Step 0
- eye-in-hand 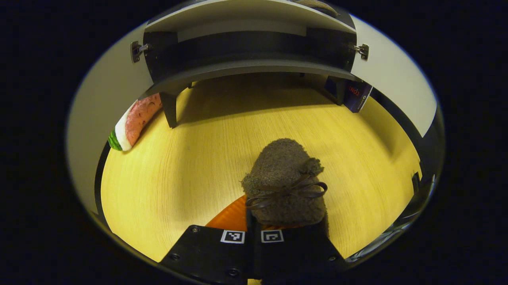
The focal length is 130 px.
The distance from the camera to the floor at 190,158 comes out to 0.21m.
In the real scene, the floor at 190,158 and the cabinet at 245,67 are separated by 0.21m, point to point.
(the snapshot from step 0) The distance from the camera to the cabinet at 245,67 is 0.18m.
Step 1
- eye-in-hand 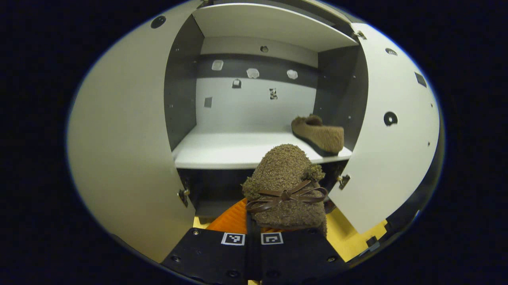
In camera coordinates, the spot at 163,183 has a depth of 0.16m.
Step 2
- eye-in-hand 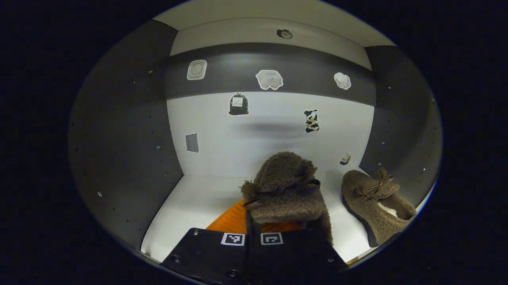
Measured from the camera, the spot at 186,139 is 0.23m away.
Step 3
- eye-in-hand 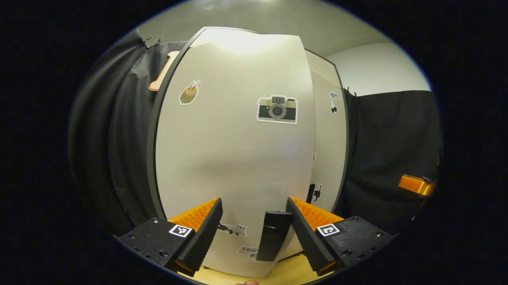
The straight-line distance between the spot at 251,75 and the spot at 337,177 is 0.37m.
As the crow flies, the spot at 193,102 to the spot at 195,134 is 0.06m.
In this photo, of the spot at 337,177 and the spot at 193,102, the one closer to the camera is the spot at 193,102.
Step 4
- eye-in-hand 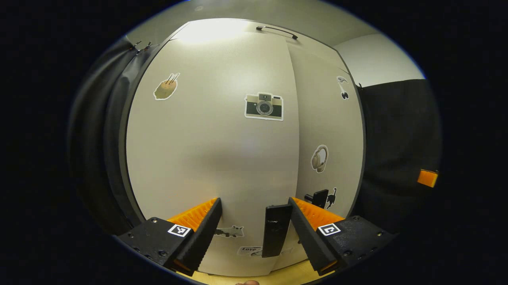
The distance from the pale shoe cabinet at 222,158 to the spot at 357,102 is 0.40m.
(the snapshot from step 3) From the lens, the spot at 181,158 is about 0.16m away.
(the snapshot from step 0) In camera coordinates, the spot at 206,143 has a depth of 0.24m.
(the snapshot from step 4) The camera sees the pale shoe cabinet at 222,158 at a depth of 0.15m.
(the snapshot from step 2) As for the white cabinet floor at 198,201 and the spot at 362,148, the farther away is the spot at 362,148.
